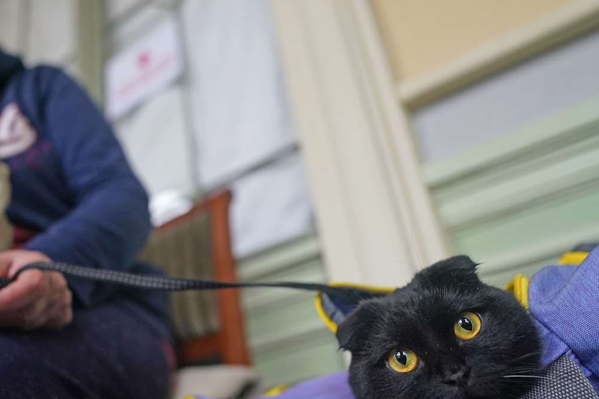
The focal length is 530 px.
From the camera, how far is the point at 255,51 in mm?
1167

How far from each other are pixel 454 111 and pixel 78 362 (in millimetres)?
617

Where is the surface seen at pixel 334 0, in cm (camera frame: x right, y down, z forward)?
(5, -33, 94)

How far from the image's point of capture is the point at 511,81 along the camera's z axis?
77cm

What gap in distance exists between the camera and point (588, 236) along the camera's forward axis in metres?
0.66

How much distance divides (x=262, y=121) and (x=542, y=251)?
60cm

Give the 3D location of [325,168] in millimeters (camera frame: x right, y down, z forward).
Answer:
(38, -48, 877)

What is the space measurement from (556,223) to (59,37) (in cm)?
145

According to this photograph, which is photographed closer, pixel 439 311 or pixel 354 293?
pixel 439 311

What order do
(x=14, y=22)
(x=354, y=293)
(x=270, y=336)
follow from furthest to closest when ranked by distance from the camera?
(x=14, y=22), (x=270, y=336), (x=354, y=293)

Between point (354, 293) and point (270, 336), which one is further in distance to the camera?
point (270, 336)

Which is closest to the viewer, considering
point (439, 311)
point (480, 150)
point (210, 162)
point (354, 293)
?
point (439, 311)

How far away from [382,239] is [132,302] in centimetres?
37

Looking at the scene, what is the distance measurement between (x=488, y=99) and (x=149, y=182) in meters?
0.77

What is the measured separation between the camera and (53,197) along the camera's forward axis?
0.66m

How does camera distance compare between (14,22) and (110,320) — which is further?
(14,22)

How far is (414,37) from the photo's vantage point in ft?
2.89

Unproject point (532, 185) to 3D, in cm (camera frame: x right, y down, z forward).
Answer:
(29, -2, 71)

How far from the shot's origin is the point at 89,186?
2.11 ft

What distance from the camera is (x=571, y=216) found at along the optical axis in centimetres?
68

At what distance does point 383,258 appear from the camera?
2.56ft

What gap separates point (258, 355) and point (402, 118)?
466 mm

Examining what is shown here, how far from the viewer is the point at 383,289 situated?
0.50 meters
